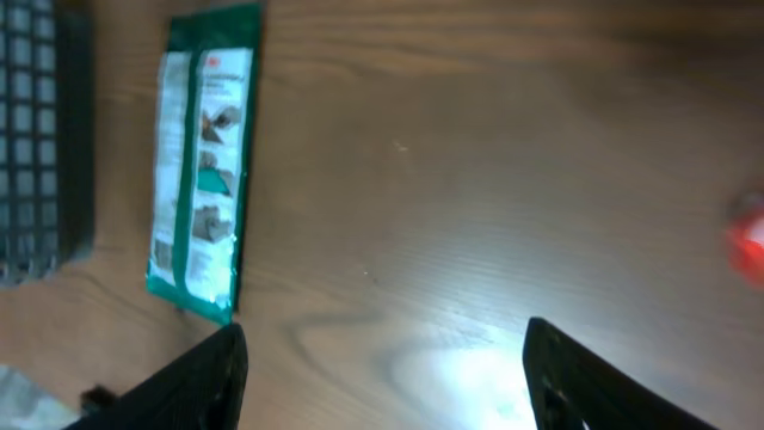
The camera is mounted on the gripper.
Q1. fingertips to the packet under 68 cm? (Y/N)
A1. Y

